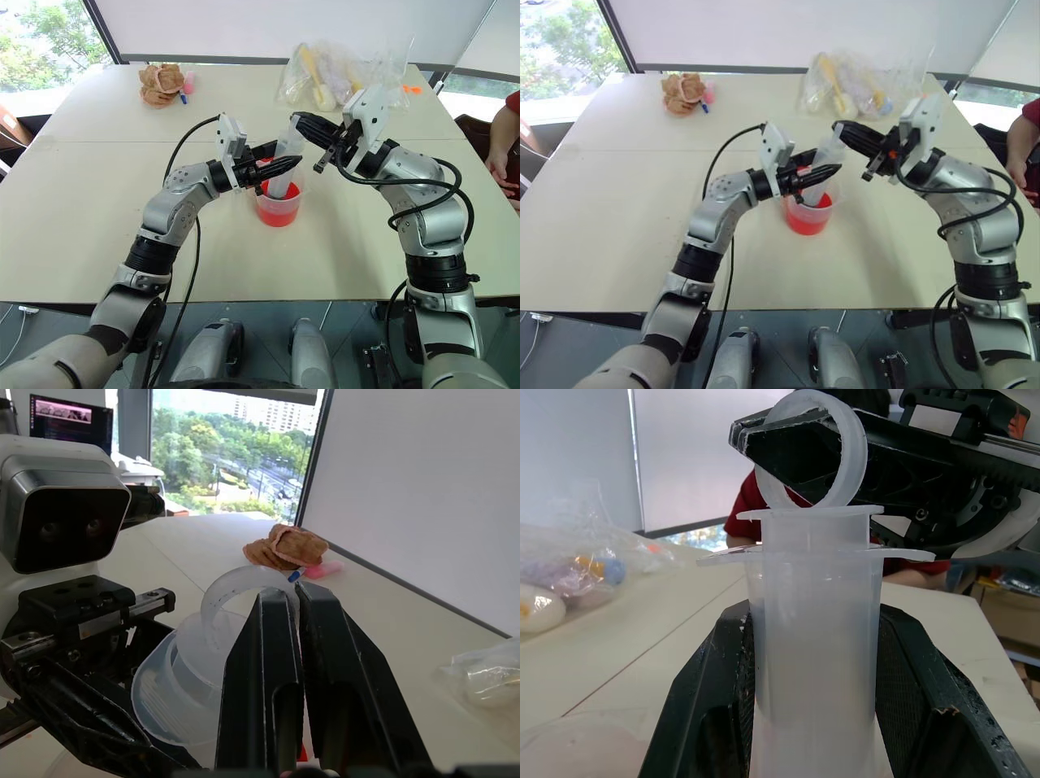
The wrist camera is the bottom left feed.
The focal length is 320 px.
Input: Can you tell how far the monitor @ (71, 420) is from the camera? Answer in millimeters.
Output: 1066
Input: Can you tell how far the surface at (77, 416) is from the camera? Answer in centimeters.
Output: 106.4
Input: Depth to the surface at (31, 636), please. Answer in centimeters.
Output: 11.3
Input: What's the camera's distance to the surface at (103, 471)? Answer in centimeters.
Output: 12.1
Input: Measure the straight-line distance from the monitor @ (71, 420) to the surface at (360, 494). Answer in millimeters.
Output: 981
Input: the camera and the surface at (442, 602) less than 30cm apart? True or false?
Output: false
